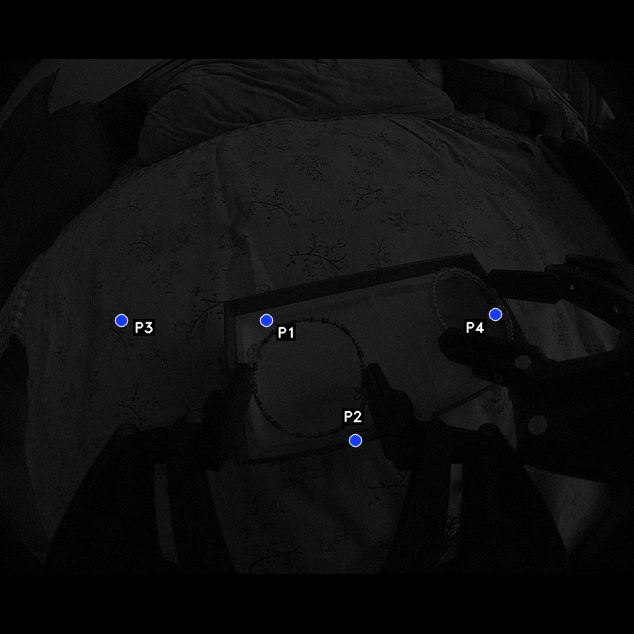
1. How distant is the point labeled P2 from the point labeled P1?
8.6 centimetres.
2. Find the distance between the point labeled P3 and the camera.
19.8 centimetres.
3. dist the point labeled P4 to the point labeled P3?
32.8 centimetres.
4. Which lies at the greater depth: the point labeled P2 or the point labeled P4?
The point labeled P4.
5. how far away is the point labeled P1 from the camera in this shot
14.7 centimetres.
